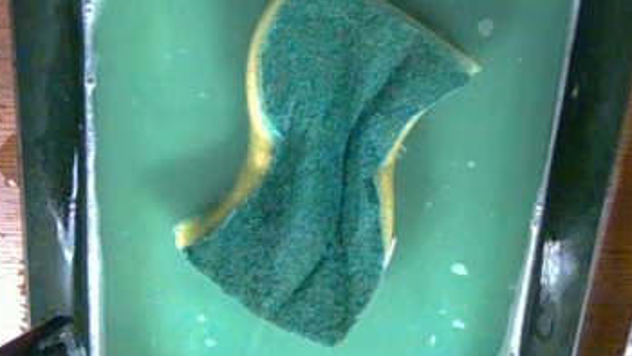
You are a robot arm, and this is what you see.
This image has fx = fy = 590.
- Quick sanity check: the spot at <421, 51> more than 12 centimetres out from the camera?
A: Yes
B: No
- A
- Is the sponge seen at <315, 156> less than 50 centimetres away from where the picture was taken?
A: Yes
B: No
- A
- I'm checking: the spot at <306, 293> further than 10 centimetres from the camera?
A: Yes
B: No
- A
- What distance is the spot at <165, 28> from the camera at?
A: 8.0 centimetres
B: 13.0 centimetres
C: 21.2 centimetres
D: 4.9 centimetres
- C
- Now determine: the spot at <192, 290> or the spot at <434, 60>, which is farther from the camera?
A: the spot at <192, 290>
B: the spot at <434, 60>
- A
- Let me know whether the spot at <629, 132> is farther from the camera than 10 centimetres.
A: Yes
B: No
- A
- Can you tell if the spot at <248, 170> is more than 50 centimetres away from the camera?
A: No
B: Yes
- A
